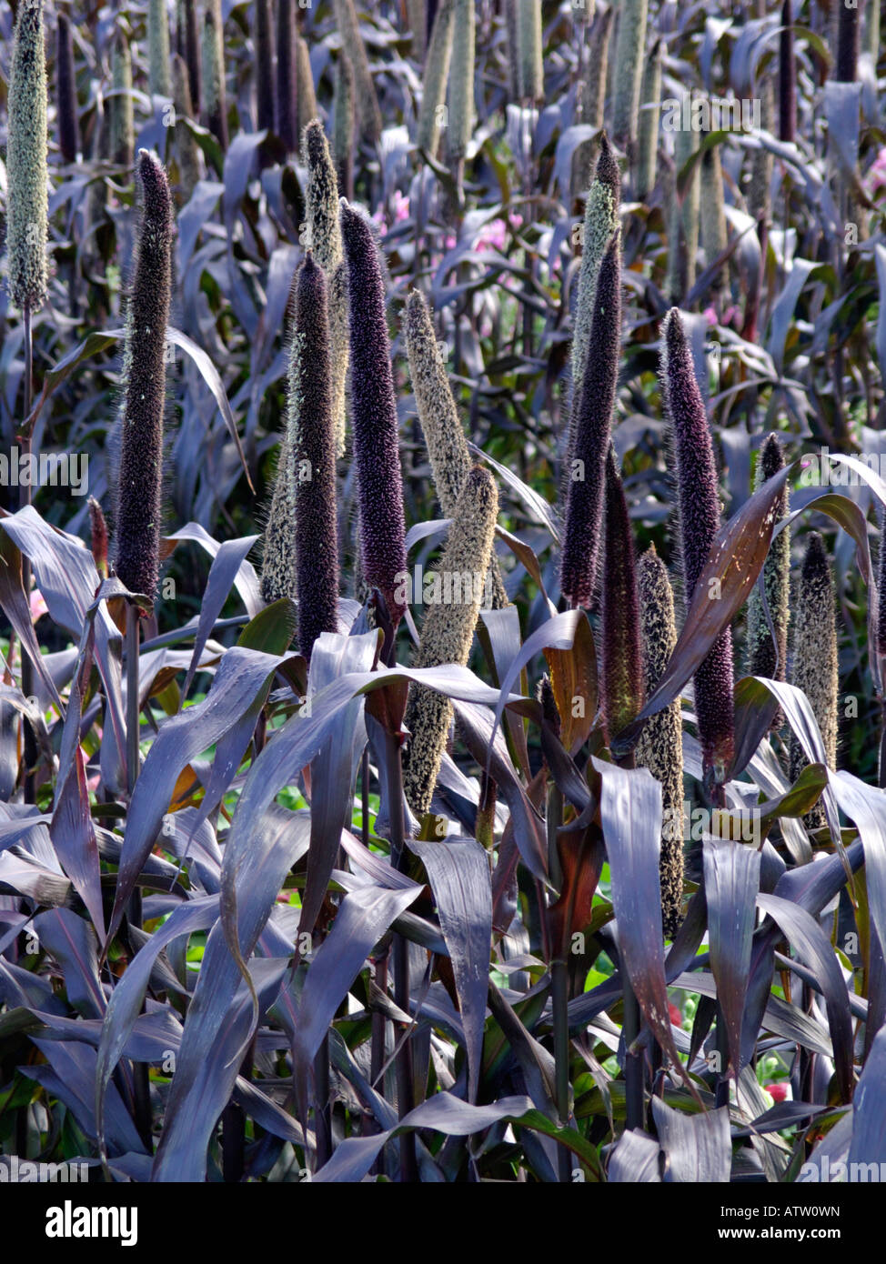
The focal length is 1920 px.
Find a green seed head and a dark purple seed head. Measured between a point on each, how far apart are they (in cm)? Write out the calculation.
Green seed head: pixel (662, 732), depth ≈ 115.7 cm
Dark purple seed head: pixel (145, 385), depth ≈ 122.5 cm
Offset across the image ≈ 38.9 cm
Depth offset = 122.5 - 115.7 = 6.8 cm
Straight-line distance = sqrt(offset across the image^2 + depth offset^2) = sqrt(38.9^2 + 6.8^2) = 39.5 cm
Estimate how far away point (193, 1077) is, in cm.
106.7
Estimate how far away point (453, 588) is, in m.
1.166
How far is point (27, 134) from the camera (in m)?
1.386
